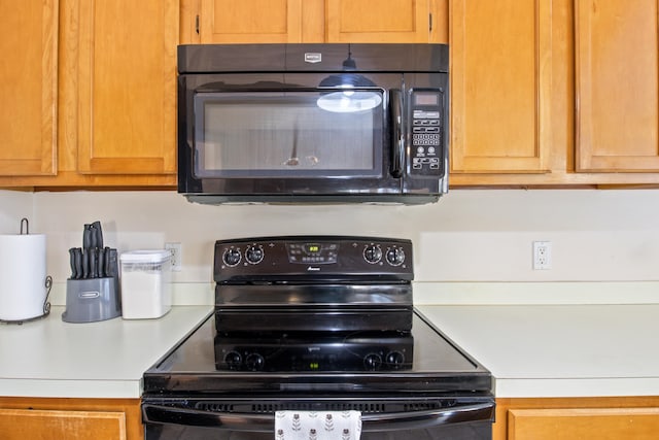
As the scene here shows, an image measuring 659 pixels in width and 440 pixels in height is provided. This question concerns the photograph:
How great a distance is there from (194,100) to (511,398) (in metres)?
1.07

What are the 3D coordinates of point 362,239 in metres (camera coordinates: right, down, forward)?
(0.12, 0.07, 1.31)

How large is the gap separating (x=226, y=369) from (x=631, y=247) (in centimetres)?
154

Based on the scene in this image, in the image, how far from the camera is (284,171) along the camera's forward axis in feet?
3.41

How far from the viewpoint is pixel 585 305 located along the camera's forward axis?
143 cm

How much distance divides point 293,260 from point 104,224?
2.53 feet

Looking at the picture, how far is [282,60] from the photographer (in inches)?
40.5

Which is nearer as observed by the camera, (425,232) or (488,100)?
(488,100)

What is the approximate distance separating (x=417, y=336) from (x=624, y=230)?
0.99 meters

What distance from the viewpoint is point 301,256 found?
50.9 inches

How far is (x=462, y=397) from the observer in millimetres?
820

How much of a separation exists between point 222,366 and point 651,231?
5.32 feet

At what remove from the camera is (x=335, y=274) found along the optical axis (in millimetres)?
1271

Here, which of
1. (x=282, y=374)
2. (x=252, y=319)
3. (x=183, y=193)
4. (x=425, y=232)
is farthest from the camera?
(x=425, y=232)

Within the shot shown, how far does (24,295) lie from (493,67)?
162cm

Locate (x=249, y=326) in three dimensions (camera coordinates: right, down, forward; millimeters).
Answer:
(-252, 335, 1197)

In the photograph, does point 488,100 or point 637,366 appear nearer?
point 637,366

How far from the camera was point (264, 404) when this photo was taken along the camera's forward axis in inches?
31.7

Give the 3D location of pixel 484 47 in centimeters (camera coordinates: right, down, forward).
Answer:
(46, -51, 113)

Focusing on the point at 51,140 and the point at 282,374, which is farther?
the point at 51,140

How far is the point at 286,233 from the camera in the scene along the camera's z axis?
1454 millimetres

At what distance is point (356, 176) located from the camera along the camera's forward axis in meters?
1.03

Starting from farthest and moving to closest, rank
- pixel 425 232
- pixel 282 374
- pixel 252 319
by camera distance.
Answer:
pixel 425 232
pixel 252 319
pixel 282 374
